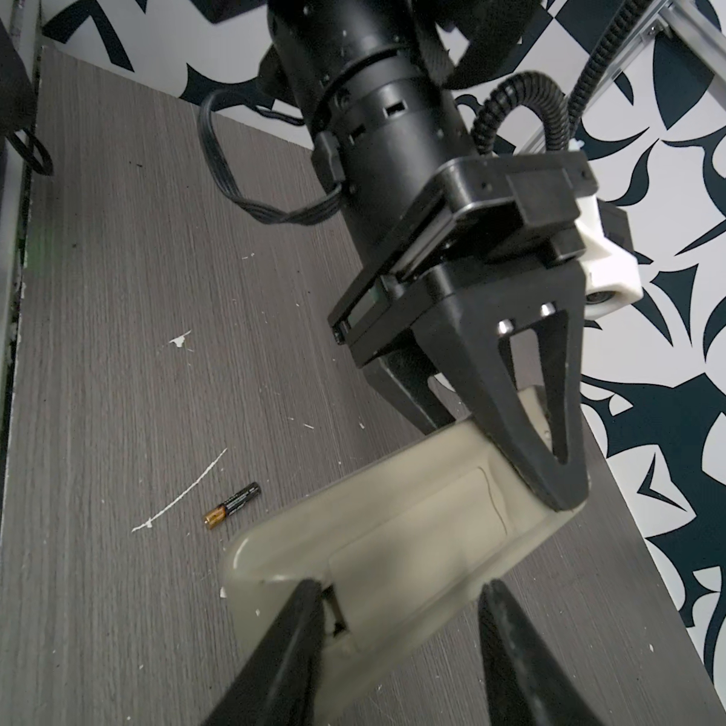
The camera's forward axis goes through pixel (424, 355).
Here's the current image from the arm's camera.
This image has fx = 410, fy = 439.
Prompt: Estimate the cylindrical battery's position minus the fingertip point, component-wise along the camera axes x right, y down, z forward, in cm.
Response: (-12.5, 4.5, 20.8)

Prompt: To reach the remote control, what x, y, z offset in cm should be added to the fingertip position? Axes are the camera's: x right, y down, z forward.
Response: (-0.4, -0.6, 1.7)

